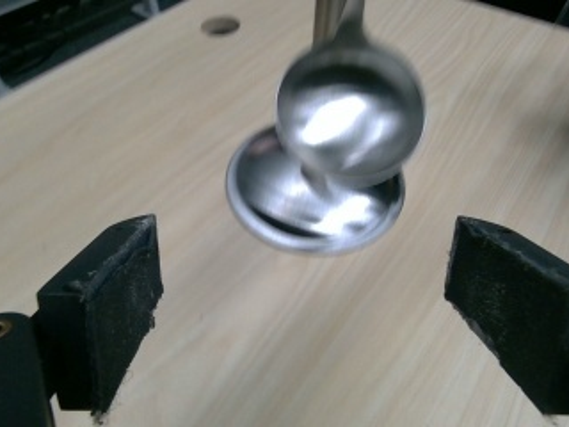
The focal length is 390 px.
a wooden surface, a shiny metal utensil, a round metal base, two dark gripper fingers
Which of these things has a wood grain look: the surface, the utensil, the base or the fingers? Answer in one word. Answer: Surface
Distance of point (4, 84) from the lens (inches)? Roughly is fine. Answer: 57
From this vantage point, how far off is the ladle at pixel (351, 114) (inches)? Roughly is fine. Answer: 8
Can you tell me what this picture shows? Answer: A shiny metal ladle hangs above a round metal base on a light wooden table, with two dark gripper fingers at the sides.
Which is closest to the camera between point (457, 281) and point (29, 79)? Answer: point (457, 281)
Say the depth of point (194, 369). Give it in inches. Roughly is fine. Answer: 9
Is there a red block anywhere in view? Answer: No, there is no red block in view.
